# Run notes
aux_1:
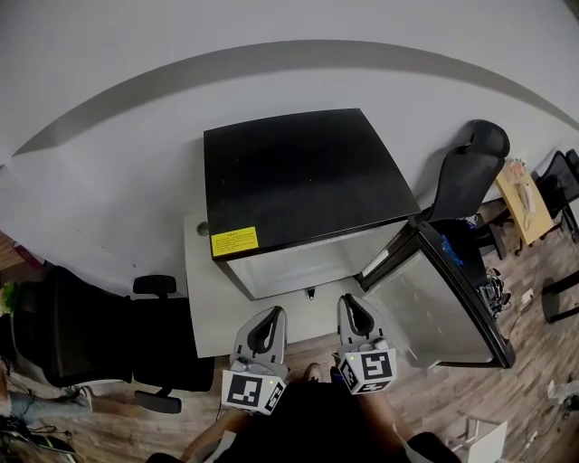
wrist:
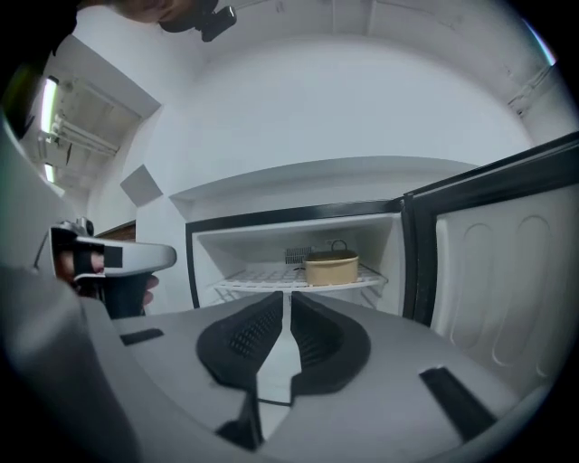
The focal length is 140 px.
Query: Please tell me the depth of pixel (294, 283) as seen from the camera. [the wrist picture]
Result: 268 mm
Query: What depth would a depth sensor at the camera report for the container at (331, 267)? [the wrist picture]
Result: 230 mm
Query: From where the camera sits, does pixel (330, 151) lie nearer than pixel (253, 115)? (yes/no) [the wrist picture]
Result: yes
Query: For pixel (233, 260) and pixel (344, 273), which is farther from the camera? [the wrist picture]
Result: pixel (233, 260)
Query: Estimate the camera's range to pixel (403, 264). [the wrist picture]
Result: 174 mm
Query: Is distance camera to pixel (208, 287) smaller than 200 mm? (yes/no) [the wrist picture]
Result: no
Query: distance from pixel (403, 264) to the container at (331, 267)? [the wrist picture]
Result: 118 mm
